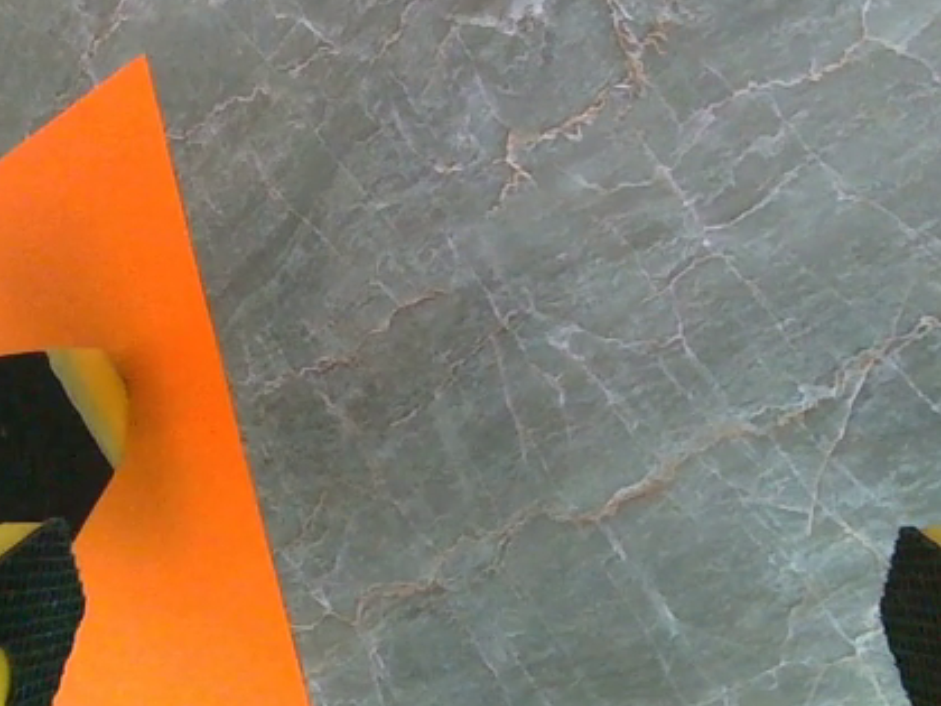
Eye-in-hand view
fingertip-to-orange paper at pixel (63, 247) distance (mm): 217
